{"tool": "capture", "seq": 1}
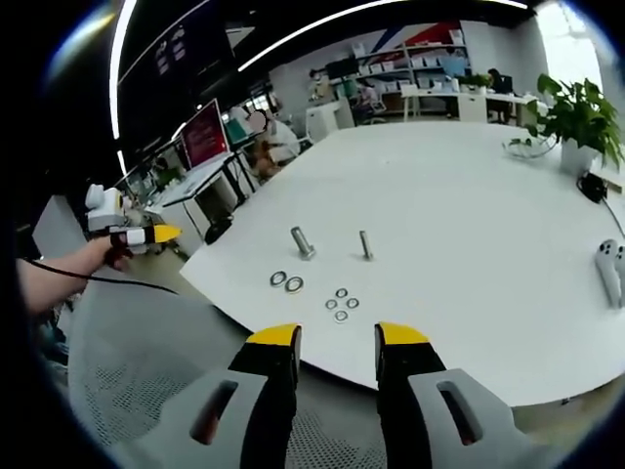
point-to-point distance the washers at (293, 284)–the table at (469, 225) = 0.346 m.
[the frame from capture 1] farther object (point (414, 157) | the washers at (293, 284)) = Point (414, 157).
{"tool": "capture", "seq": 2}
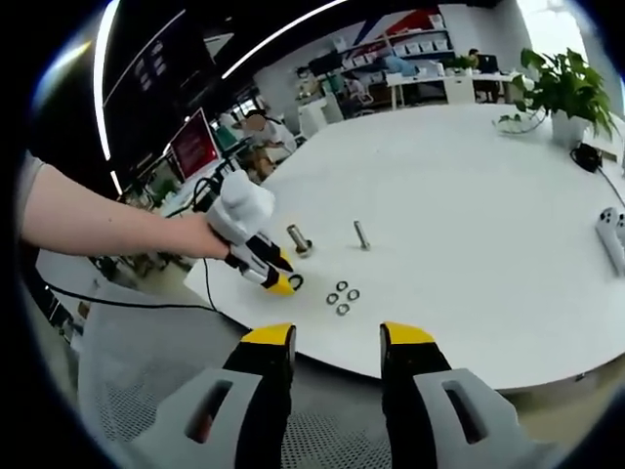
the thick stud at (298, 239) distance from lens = 0.375 m.
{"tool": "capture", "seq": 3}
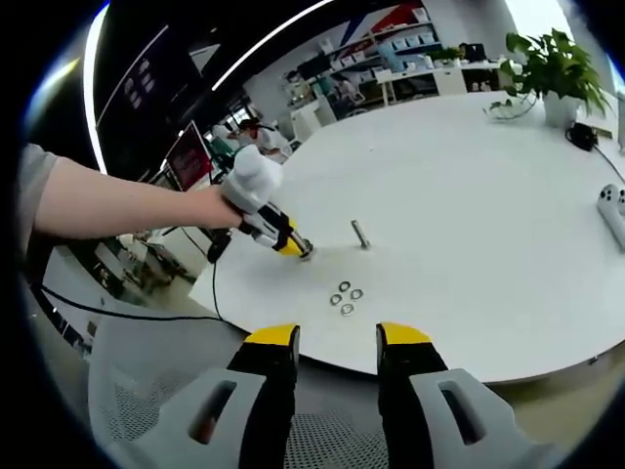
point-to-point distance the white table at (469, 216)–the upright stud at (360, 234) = 0.188 m.
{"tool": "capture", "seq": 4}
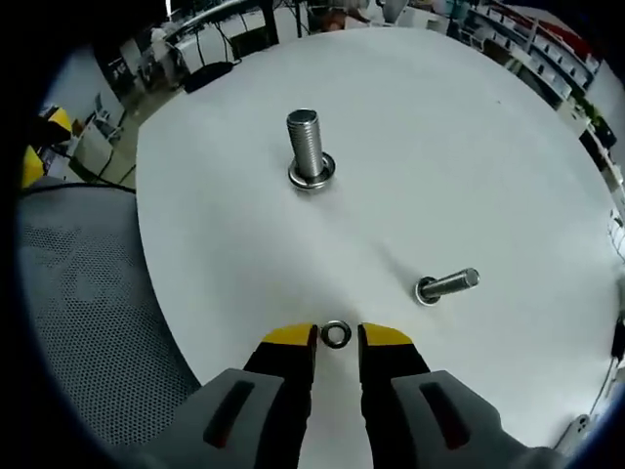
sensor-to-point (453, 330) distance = 0.120 m.
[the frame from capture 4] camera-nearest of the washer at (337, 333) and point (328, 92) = The washer at (337, 333).
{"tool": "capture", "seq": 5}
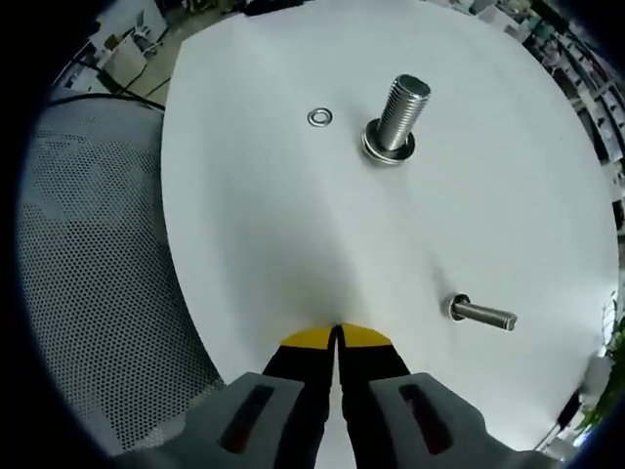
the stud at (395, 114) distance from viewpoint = 0.091 m.
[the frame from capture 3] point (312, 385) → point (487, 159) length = 0.547 m.
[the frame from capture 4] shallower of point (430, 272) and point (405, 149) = Point (430, 272).
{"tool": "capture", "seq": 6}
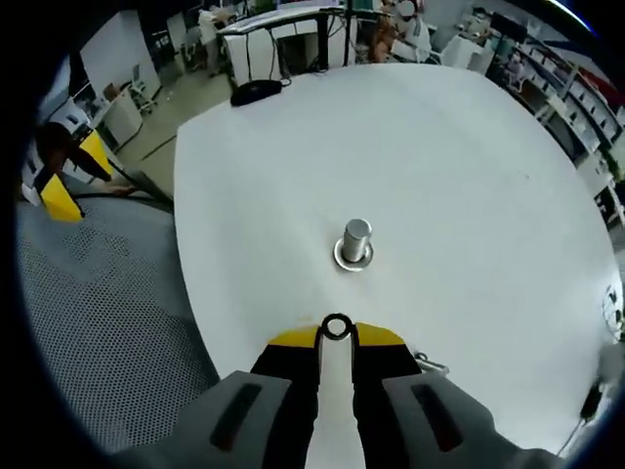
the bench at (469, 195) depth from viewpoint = 0.239 m.
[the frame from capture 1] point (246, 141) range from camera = 1.936 m.
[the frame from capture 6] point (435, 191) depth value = 0.241 m.
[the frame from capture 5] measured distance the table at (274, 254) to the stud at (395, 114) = 0.110 m.
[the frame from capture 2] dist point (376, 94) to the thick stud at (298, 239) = 5.088 m.
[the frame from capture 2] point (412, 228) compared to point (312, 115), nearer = Point (412, 228).
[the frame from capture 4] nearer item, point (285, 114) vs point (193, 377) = Point (193, 377).
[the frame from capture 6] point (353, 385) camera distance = 0.155 m.
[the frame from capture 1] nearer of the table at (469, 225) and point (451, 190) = The table at (469, 225).
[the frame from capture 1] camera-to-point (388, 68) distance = 3.737 m.
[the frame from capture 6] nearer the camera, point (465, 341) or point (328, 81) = Point (465, 341).
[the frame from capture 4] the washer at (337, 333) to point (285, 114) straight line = 0.230 m.
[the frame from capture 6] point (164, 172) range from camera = 1.333 m.
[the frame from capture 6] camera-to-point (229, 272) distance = 0.202 m.
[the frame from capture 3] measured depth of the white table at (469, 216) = 0.284 m.
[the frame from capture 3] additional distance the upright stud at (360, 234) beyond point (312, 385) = 0.110 m.
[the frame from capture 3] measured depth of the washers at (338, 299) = 0.301 m.
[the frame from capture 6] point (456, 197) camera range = 0.237 m.
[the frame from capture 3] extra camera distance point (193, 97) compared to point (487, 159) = 2.942 m.
